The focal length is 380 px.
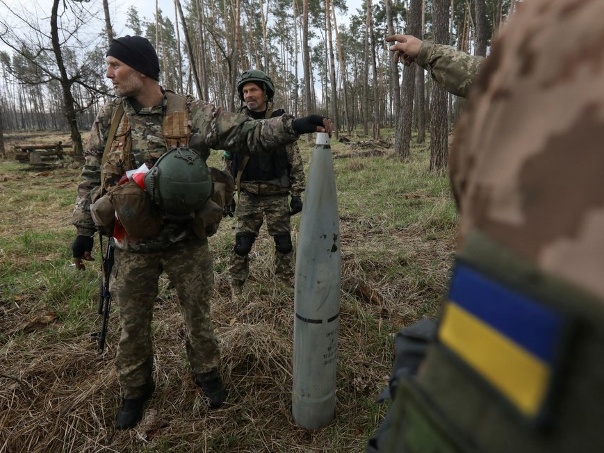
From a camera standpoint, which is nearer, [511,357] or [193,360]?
[511,357]

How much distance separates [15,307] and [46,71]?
35.1 feet

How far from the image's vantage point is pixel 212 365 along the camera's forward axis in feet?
7.77

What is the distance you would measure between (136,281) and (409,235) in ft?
12.1

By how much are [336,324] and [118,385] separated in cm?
148

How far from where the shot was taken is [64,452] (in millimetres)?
2034

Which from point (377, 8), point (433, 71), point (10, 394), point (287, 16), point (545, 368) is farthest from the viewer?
point (287, 16)

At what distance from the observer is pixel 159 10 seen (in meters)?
28.4

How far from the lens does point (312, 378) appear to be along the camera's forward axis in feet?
6.76

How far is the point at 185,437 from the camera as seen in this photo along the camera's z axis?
84.0 inches

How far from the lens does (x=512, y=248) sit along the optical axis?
42 centimetres

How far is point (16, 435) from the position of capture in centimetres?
208

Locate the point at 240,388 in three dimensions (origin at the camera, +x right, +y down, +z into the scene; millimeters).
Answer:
(-403, 1061, 2498)

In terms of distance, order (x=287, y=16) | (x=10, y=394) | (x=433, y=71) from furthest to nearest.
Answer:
(x=287, y=16) → (x=10, y=394) → (x=433, y=71)

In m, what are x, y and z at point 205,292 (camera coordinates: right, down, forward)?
(-0.59, 0.41, 2.32)

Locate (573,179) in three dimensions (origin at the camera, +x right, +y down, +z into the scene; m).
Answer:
(0.27, -0.05, 0.39)

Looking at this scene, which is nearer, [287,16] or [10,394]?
[10,394]

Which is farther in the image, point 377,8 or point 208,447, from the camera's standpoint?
point 377,8

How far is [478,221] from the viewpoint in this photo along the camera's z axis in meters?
0.48

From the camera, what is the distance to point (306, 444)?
2.13 m

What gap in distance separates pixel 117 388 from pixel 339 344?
60.0 inches

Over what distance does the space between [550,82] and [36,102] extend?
62.3 metres

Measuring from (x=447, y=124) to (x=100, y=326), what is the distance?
7394 mm
